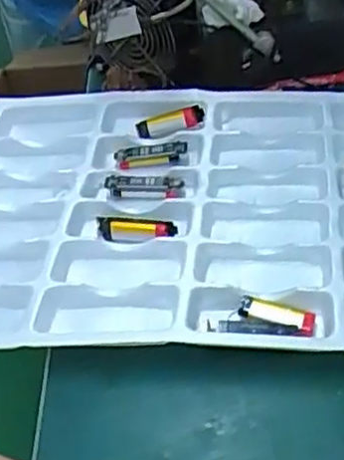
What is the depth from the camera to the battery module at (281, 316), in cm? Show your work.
Opposite edges: (240, 302), (315, 326)
True size parallel to the image plane ≈ 5.6 cm
Size in pixels = √((315 - 240)² + (326 - 302)²) = 79 px
Focal length ≈ 690 px
Depth = focal length × true size / size in pixels = 690 × 5.6 / 79 = 48.9 cm
